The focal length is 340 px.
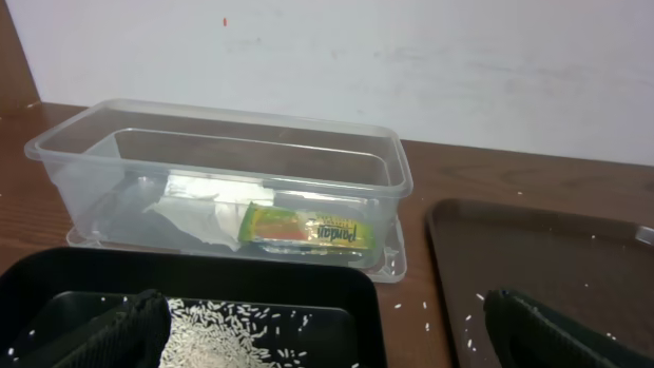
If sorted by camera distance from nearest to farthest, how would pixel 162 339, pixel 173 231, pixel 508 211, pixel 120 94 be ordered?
pixel 162 339 < pixel 173 231 < pixel 508 211 < pixel 120 94

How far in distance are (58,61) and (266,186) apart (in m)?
0.56

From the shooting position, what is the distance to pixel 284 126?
1.274ft

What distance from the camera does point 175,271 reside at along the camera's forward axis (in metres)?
0.28

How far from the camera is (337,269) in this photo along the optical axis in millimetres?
275

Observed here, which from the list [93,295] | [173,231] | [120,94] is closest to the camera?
[93,295]

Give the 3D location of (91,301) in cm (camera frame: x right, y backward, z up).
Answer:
(-19.1, -27.4, -9.5)

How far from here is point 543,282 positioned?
0.34 m

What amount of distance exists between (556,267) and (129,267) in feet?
1.35

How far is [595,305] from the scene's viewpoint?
1.043ft

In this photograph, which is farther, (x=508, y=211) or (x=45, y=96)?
(x=45, y=96)

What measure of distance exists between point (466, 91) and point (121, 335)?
595 mm

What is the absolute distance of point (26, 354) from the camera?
0.23 metres

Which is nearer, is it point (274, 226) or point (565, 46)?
point (274, 226)

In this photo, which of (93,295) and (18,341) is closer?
(18,341)

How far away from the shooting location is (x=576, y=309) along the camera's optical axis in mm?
312

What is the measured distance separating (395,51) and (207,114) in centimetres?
31.8

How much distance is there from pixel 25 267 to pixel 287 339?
20.2cm

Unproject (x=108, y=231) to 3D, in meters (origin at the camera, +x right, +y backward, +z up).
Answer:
(-0.212, -0.329, -0.046)

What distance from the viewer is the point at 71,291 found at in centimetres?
27.7

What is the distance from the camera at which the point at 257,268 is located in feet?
0.91

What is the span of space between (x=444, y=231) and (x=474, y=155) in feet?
0.81

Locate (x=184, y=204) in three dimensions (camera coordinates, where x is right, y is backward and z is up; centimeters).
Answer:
(-13.1, -31.4, -1.8)
